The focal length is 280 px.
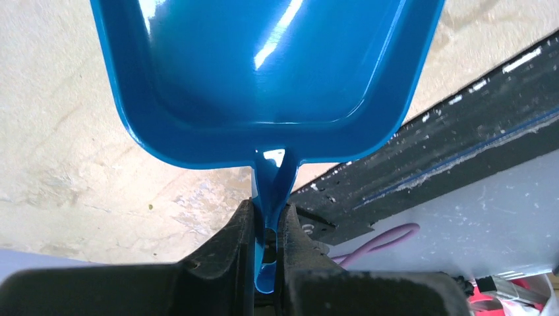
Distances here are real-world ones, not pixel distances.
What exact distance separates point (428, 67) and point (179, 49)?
135 mm

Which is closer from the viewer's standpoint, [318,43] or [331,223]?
[318,43]

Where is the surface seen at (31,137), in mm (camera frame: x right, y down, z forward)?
(-179, -16, 198)

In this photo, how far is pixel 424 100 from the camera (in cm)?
18.2

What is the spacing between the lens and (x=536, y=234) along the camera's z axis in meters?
0.359

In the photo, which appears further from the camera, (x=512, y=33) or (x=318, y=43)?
(x=512, y=33)

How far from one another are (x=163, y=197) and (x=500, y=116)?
0.932 ft

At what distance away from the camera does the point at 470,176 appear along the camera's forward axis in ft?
0.801

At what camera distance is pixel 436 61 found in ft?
0.521

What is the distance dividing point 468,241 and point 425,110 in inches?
11.07

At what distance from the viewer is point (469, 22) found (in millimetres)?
141

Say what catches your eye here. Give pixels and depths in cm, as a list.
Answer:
- dustpan (264, 58): 12.4 cm

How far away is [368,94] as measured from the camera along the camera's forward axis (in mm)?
137

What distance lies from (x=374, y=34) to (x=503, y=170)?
19.5cm

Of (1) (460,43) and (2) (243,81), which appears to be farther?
(1) (460,43)

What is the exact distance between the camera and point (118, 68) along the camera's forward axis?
97 millimetres

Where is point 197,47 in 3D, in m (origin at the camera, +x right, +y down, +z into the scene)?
(-0.036, -0.047, 0.116)

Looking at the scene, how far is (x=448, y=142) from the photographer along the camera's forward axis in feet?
0.696
